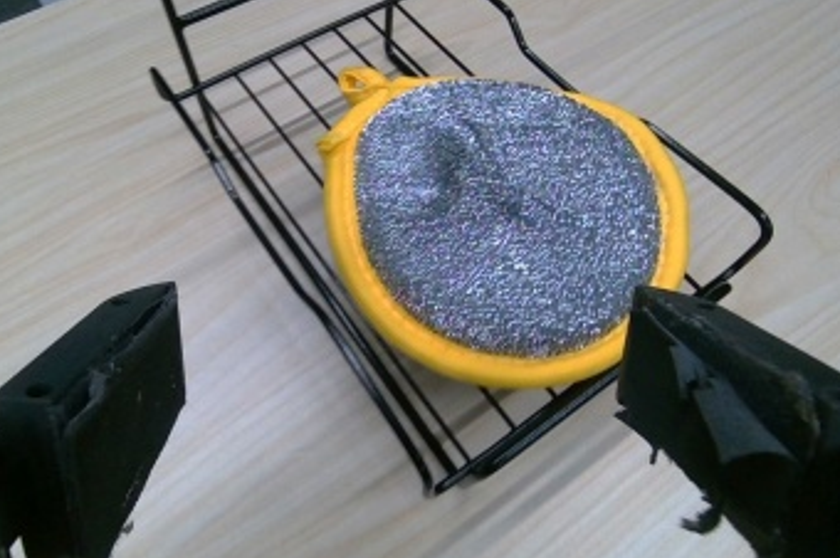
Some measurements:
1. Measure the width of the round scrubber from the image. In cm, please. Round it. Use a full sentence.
A gripper closing on the round scrubber needs an opening of about 12 centimeters.
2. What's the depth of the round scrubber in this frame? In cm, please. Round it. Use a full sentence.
From the viewpoint of this photo, the round scrubber is 17 centimeters away.
